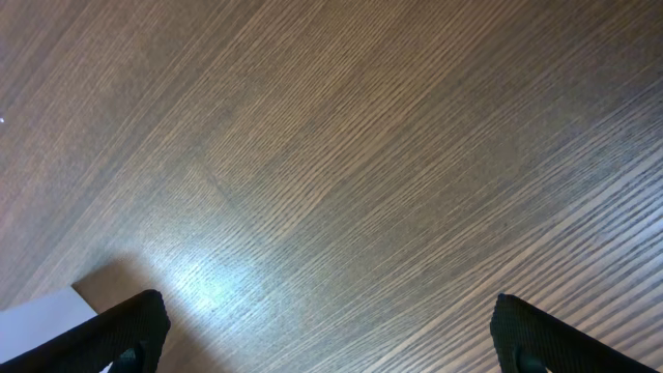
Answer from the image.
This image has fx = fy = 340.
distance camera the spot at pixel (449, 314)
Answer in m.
0.243 m.
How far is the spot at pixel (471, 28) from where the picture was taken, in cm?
22.2 cm.
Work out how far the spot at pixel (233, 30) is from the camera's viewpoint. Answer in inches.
10.3 in.
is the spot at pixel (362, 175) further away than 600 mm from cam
No.
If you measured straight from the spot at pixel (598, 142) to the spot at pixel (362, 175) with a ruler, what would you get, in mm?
152 mm.
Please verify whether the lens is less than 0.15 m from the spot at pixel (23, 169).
No.
